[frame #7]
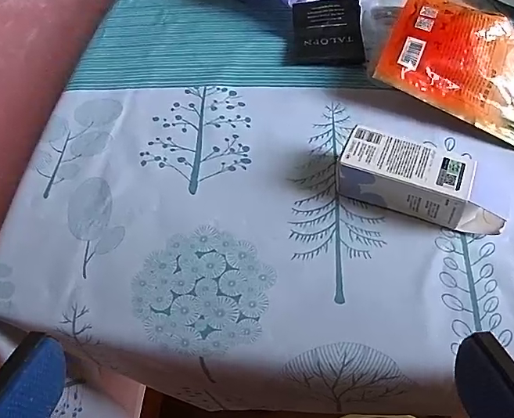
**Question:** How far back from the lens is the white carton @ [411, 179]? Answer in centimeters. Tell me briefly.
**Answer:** Roughly 28.3 centimeters.

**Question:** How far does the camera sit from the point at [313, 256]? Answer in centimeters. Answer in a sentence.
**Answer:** The depth is 30.1 centimeters.

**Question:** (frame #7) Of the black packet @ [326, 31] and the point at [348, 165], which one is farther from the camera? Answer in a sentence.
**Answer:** The black packet @ [326, 31] is more distant.

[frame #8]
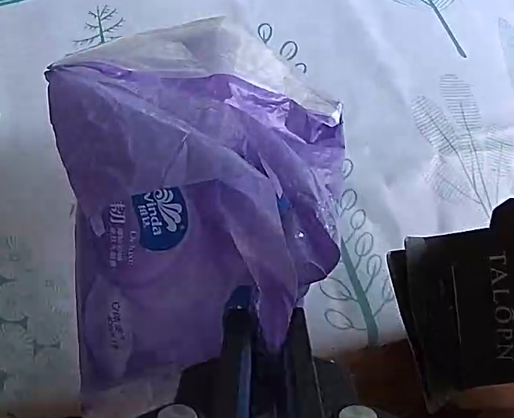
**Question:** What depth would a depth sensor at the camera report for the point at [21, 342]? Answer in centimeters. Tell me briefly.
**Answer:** 18.4 centimeters from the camera.

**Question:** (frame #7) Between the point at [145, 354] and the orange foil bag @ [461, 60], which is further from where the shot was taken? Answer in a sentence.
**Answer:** The orange foil bag @ [461, 60] sits farther back.

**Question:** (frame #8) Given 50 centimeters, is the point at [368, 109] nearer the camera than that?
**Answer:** Yes.

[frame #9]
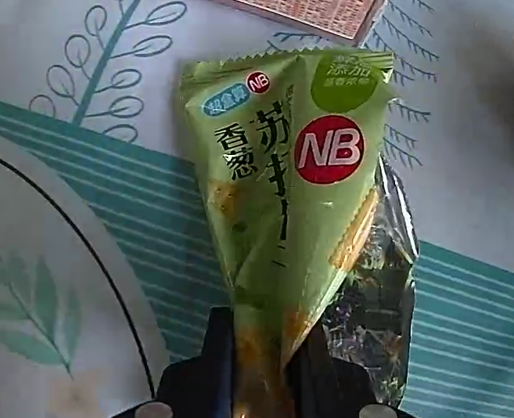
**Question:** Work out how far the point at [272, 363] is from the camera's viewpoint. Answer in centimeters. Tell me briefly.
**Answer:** 10.2 centimeters, roughly.

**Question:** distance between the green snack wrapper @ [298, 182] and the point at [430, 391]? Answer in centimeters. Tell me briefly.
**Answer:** About 7.7 centimeters apart.

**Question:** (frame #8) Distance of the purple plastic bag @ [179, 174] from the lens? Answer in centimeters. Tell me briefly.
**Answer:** Somewhere near 11.2 centimeters.

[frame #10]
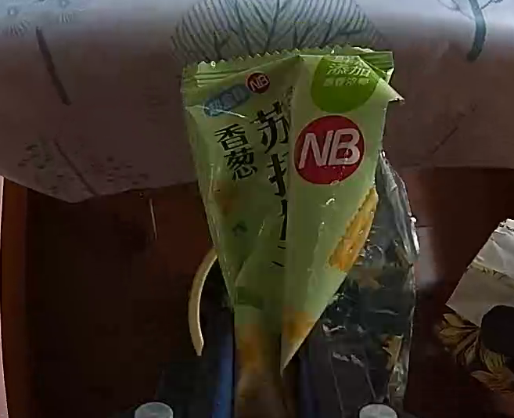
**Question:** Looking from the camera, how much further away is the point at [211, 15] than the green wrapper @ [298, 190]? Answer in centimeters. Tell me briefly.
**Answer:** 4.9 centimeters, approximately.

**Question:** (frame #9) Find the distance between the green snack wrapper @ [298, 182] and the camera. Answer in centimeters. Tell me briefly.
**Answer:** Depth: 10.4 centimeters.

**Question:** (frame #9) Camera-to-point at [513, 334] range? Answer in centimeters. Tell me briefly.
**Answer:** Around 13.7 centimeters.

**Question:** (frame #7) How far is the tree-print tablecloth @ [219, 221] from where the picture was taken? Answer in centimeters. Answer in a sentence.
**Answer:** That's 32.0 centimeters.

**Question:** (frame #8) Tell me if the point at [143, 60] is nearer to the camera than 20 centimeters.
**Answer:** Yes.

